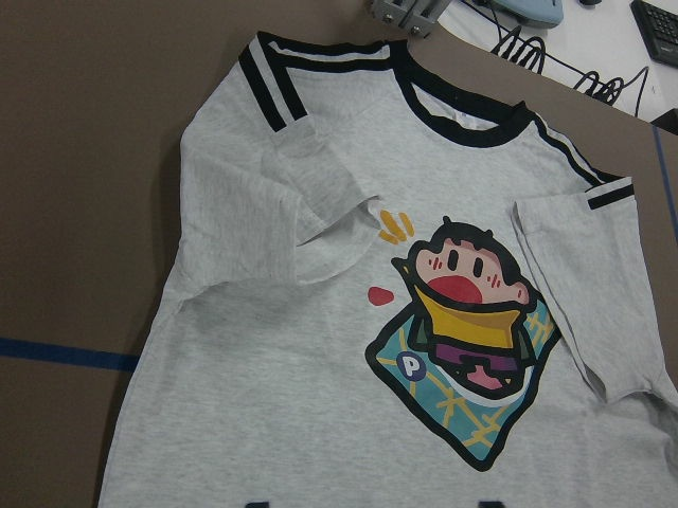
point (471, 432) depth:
15.2 inches.
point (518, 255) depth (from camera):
18.7 inches.
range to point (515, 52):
27.1 inches.
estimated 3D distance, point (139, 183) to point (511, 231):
13.3 inches.
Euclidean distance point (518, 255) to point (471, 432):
7.0 inches.
